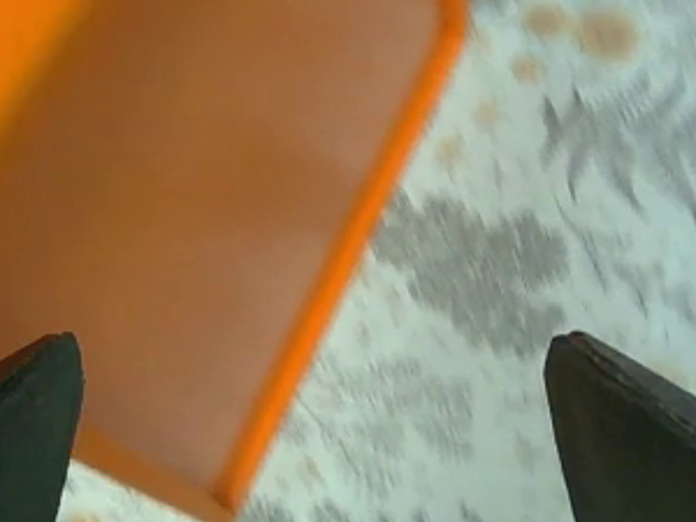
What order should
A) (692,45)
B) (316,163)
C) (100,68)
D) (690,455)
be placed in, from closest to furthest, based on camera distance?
1. (690,455)
2. (100,68)
3. (316,163)
4. (692,45)

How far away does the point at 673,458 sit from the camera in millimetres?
99

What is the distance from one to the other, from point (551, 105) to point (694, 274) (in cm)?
13.6

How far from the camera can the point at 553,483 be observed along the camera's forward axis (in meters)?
0.486

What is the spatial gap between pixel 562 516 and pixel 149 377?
25.4cm

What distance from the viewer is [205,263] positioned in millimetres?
339

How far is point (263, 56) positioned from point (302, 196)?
0.114m

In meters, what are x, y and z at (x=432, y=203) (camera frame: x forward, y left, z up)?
(0.554, -0.051, 0.035)

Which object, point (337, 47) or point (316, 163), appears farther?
point (316, 163)

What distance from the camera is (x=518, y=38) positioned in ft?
1.948

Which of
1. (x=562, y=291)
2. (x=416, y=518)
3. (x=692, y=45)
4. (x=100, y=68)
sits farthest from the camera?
(x=692, y=45)

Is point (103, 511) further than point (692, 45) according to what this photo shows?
No

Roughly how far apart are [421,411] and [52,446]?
0.388 metres

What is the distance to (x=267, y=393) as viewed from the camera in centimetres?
49.1

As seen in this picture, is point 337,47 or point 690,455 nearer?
point 690,455

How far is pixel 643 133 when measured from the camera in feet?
1.834

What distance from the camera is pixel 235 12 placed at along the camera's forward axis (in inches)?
10.87

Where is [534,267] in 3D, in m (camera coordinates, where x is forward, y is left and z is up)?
(0.533, -0.108, -0.004)

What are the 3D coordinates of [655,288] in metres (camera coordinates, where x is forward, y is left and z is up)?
(0.521, -0.174, -0.016)

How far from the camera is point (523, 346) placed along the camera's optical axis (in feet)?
1.690

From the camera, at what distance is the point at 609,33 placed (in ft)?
1.931

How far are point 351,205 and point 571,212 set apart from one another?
0.137 meters

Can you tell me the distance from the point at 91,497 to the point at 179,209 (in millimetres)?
271
